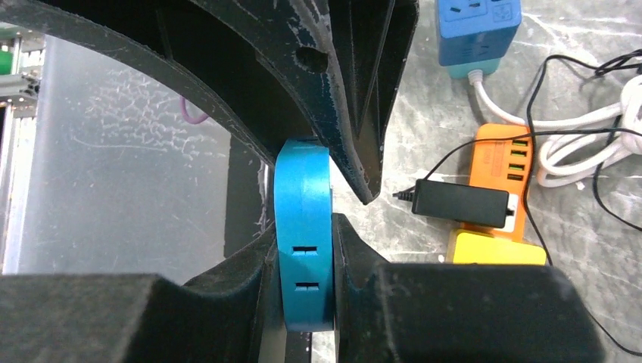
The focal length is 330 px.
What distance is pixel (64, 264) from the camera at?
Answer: 49 cm
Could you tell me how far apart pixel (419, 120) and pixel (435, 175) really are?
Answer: 6 cm
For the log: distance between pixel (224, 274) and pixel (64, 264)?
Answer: 56 cm
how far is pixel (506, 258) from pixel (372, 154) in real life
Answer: 16 cm
